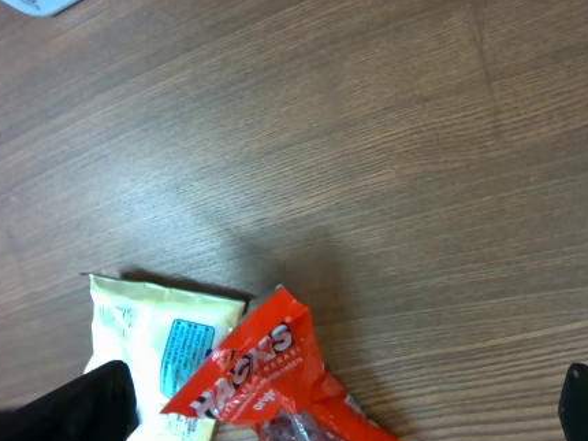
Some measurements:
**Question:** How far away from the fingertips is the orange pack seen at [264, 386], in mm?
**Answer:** Around 210 mm.

